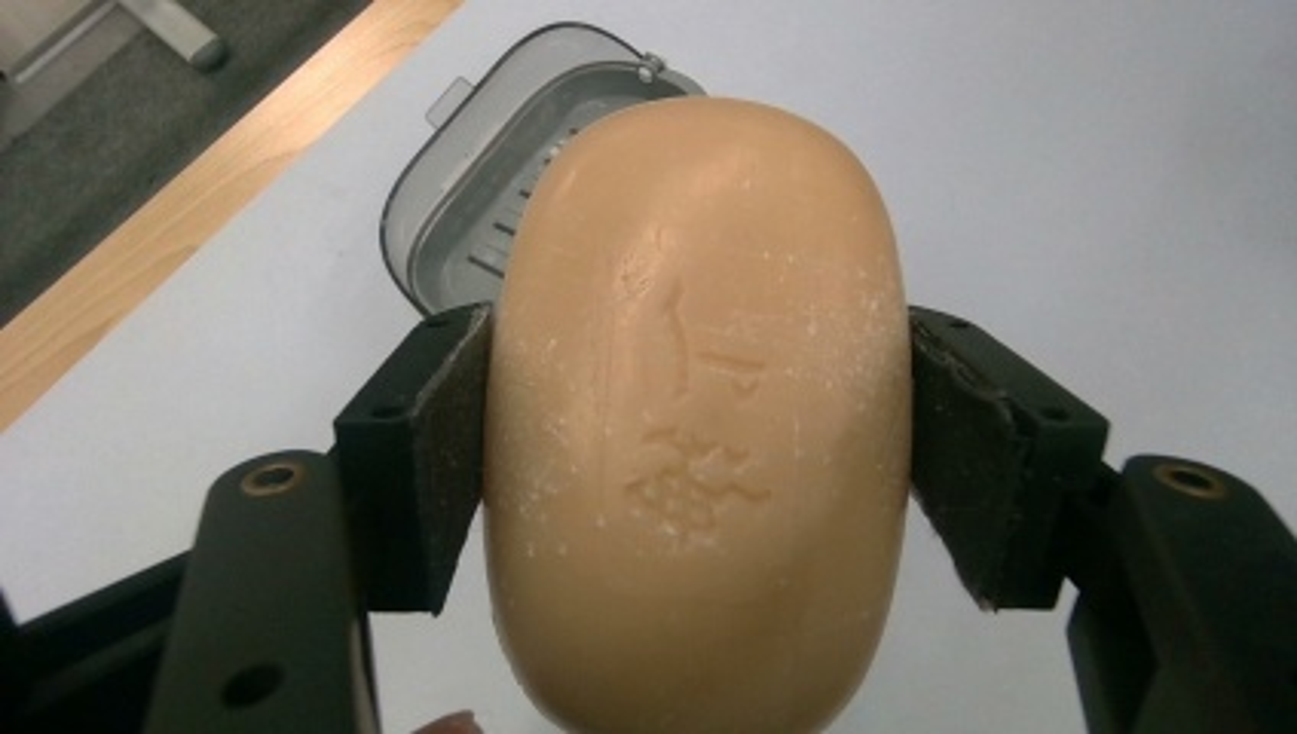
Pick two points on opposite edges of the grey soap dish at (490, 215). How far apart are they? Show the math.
True size ≈ 12.3 cm
Edges: (390, 273), (625, 42)
Apparent size = √((625 - 390)² + (273 - 42)²) = 330 px
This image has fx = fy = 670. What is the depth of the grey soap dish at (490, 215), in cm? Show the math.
Depth = focal length · true size / apparent size = 670 · 12.3 / 330 = 25.0 cm
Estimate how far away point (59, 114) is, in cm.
118.9
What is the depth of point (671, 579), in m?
0.078
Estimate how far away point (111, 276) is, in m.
0.319
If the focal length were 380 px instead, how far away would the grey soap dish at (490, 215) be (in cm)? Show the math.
Depth = focal length · true size / apparent size = 380 · 12.3 / 330 = 14.2 cm
